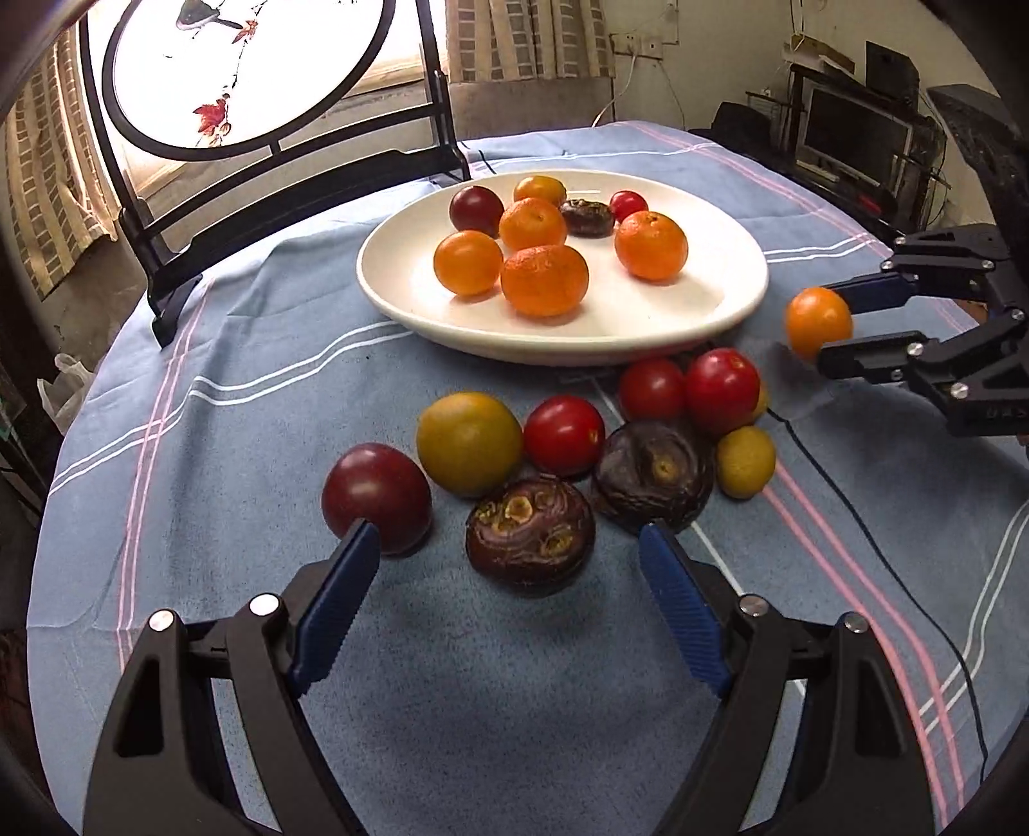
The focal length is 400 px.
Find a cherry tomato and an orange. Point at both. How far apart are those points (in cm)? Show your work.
Cherry tomato: pixel (563, 433), depth ≈ 13.8 cm
Orange: pixel (651, 247), depth ≈ 19.7 cm
Gap in the image plane ≈ 12.0 cm
Depth gap = 19.7 - 13.8 = 5.9 cm
Straight-line distance = √(gap in the image plane² + depth gap²) = √(12.0² + 5.9²) = 13.4 cm
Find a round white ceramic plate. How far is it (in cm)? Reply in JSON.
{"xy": [627, 318], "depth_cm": 19.8}
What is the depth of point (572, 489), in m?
0.128
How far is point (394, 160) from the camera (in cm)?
33.2
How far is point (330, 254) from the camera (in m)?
0.312
